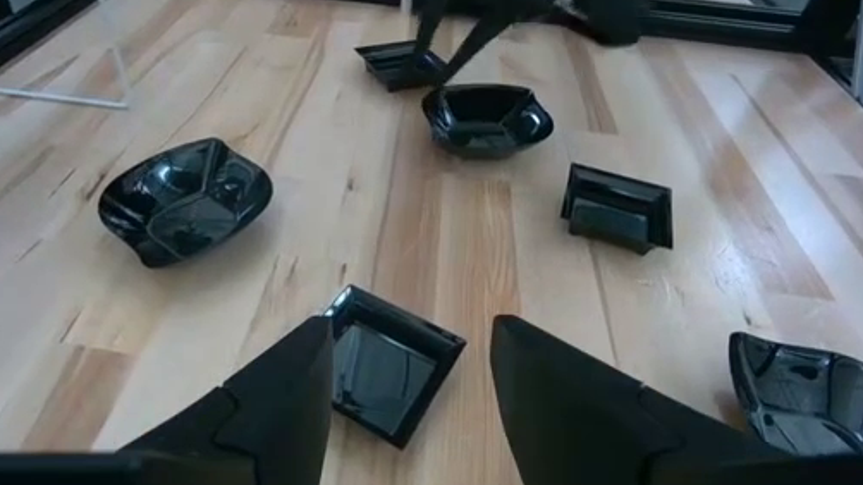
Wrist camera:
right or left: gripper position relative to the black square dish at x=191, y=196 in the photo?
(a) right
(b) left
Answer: a
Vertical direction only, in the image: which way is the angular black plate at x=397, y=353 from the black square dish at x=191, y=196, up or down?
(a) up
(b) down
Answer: b
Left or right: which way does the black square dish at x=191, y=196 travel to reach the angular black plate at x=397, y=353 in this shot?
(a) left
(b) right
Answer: b
